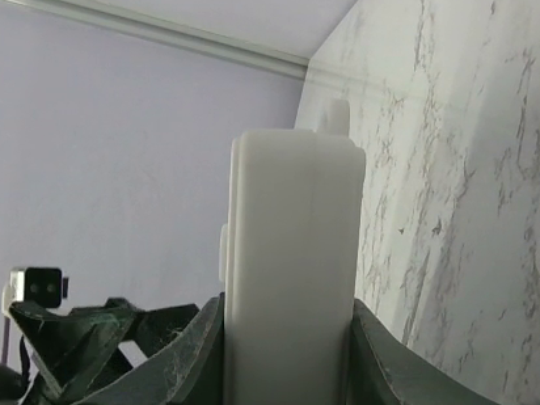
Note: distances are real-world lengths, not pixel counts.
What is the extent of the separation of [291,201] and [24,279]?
1.459ft

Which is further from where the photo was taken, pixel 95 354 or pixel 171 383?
pixel 95 354

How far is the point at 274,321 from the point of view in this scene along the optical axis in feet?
0.375

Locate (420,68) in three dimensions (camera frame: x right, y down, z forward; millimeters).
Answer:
(75, -67, 257)

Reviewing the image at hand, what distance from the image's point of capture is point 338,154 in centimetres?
11.5

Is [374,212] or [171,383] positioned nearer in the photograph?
[171,383]

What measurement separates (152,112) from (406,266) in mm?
652

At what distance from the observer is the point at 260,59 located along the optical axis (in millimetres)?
788

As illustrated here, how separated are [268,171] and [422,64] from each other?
0.170 meters

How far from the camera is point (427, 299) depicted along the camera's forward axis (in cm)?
18.6

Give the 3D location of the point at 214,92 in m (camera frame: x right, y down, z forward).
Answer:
(-0.085, -0.168, 0.803)

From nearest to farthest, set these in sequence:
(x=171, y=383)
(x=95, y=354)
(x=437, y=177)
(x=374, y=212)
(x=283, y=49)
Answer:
(x=171, y=383)
(x=437, y=177)
(x=374, y=212)
(x=95, y=354)
(x=283, y=49)

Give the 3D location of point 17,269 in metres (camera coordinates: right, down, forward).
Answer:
(-0.243, 0.065, 0.501)

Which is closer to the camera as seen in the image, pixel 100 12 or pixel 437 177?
pixel 437 177

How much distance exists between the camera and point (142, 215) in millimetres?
814

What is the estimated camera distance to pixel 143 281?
2.703 ft

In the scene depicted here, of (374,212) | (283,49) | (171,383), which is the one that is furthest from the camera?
(283,49)

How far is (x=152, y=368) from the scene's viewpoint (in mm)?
92

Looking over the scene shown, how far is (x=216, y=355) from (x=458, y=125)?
13.6cm

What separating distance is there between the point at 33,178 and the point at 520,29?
30.22 inches

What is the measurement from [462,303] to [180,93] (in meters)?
0.697

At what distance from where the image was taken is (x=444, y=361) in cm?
16.3

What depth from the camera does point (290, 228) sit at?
115 mm
